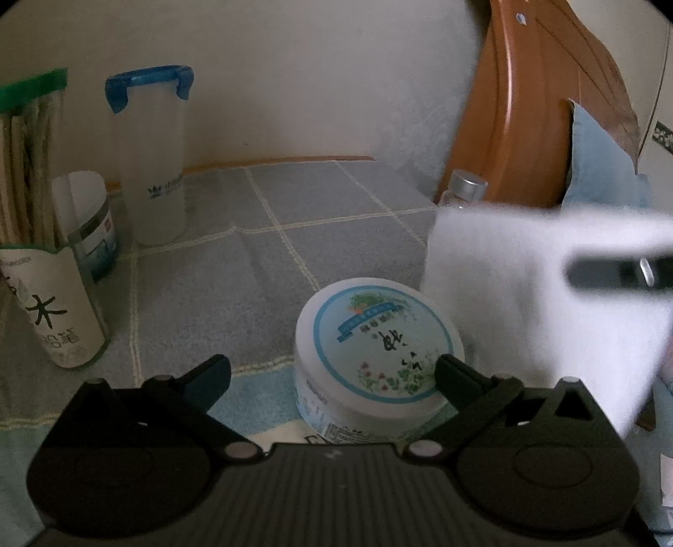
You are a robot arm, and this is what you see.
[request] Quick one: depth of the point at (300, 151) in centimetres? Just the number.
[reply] 47
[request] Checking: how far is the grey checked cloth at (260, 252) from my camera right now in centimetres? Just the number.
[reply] 28
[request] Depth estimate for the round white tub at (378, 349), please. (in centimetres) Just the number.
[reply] 16
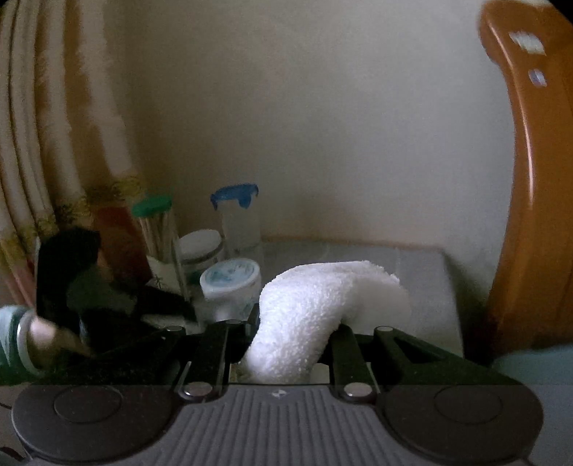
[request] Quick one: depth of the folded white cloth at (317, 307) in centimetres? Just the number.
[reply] 9
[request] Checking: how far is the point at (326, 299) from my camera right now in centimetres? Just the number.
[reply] 10
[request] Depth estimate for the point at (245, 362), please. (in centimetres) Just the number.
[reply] 9
